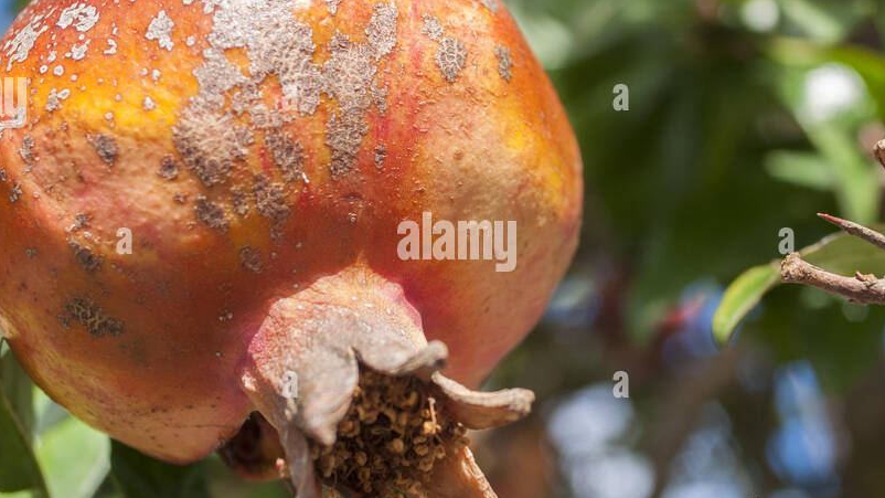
Query: Wider than 4 centimetres? I mean the dried stamen cluster.
Result: nope
Query: Along the viewing direction, how far away is the dried calyx (centimetres)? Tell me briefly.
Result: The camera is 20.8 centimetres from the dried calyx.
Query: How far is the dried stamen cluster from where the picture was taken (centimetres)? Tell me briefly.
Result: Its depth is about 21.1 centimetres.
Query: Along the viewing direction, how far away is the ripe pomegranate at pixel (276, 202) (centimetres)? Tell me briefly.
Result: The depth is 20.3 centimetres.
